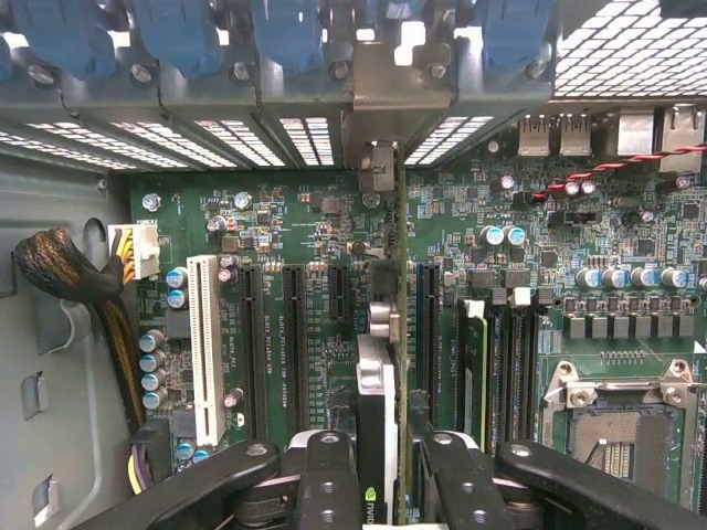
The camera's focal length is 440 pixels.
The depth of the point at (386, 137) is 11.7cm.
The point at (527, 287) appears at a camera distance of 18.8cm.
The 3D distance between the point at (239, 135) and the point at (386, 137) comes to 4.1cm.
